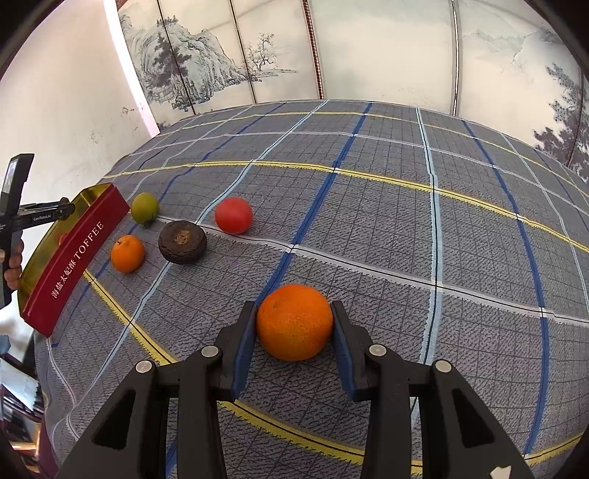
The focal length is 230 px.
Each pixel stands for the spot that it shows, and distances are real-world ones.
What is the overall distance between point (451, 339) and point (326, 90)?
86.5 centimetres

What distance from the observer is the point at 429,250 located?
0.141 m

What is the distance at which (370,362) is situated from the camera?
73mm

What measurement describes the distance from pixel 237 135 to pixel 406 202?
1.016 feet

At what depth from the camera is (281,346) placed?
0.097m

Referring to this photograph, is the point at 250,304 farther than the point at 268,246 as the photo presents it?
No

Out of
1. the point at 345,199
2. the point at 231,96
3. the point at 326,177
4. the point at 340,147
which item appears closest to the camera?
the point at 345,199

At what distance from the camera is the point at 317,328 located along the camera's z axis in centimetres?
9.9

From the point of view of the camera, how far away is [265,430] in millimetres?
87

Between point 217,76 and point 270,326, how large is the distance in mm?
1370

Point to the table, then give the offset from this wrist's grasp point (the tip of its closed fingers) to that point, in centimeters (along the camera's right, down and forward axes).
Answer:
(405, 228), offset (8.4, -5.3, 2.8)

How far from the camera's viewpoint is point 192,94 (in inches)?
42.19

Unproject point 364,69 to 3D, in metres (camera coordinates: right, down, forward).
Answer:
(0.241, -0.613, 0.557)

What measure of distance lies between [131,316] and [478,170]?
393 mm

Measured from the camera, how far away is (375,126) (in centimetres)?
29.5

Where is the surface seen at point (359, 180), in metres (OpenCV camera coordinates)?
(0.064, -0.067, 0.205)

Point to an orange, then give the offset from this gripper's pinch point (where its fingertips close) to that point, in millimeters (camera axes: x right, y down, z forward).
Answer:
(295, 321), offset (0, -5, -31)

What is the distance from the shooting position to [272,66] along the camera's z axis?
75.1cm

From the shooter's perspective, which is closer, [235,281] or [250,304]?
[250,304]
